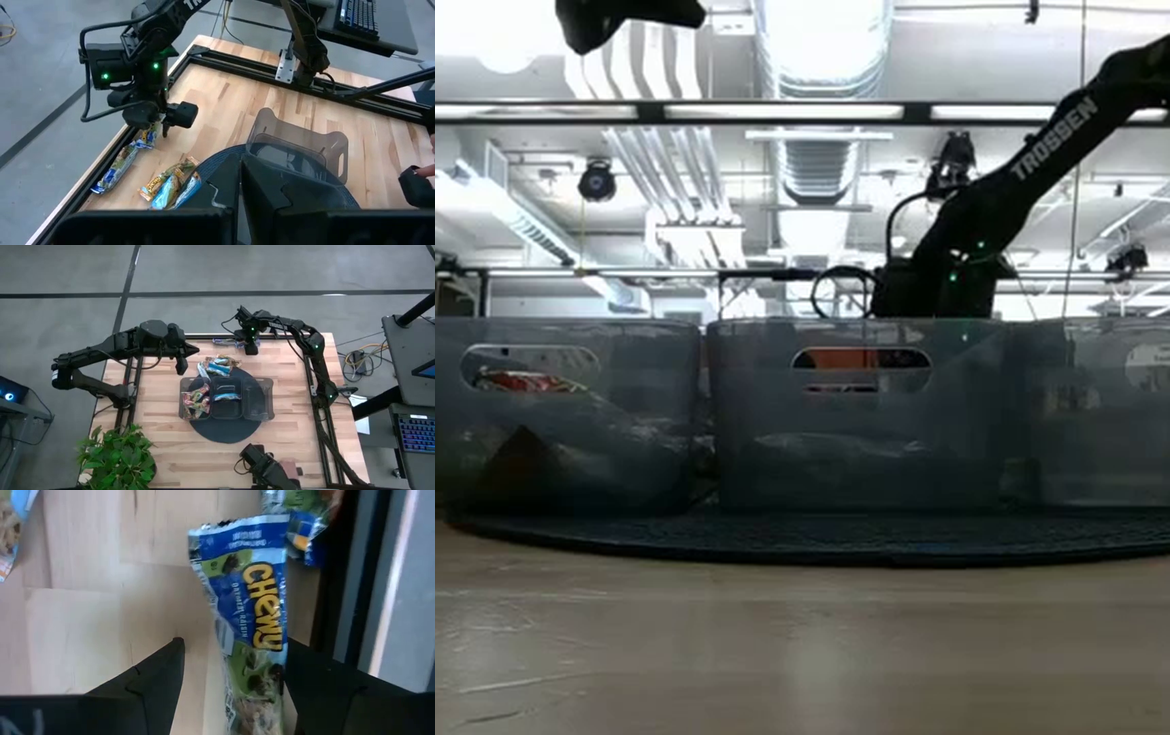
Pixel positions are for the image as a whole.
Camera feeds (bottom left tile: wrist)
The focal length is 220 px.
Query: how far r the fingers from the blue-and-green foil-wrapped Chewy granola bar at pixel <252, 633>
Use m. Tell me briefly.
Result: It measures 0.026 m.
